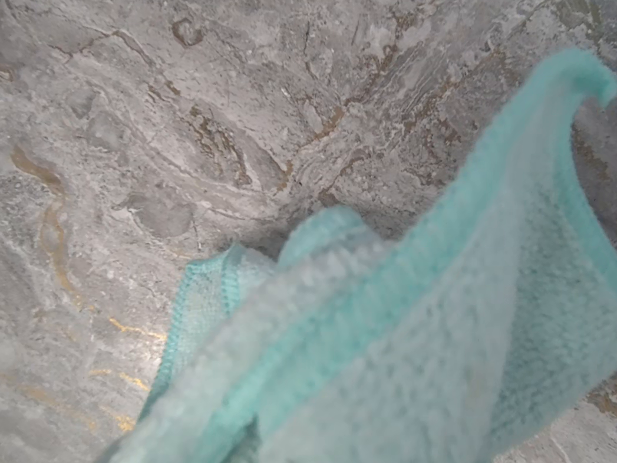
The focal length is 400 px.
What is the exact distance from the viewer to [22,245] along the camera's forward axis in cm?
20.9

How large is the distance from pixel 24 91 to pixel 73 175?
0.145 ft

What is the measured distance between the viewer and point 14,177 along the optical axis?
0.212 metres

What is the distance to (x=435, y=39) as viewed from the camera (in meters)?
0.181

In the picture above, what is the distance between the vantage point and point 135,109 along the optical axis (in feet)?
0.667

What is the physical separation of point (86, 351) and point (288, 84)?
0.487ft

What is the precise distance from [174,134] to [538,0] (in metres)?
0.179

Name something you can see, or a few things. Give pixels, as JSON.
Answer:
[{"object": "mint cloth", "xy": [406, 373]}]

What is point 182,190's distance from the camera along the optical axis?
7.76 inches

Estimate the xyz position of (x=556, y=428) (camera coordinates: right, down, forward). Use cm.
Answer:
(11.4, 8.5, 16.1)

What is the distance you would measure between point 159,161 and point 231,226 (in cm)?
4.3

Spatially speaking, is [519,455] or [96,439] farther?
[96,439]

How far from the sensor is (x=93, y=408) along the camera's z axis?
0.648 feet

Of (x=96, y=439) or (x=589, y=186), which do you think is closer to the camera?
(x=589, y=186)

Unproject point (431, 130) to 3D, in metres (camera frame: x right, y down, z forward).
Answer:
(0.057, -0.043, 0.179)

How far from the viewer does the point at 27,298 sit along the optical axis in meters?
0.207

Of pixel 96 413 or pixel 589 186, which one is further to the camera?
pixel 96 413

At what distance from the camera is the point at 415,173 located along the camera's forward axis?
0.587 ft
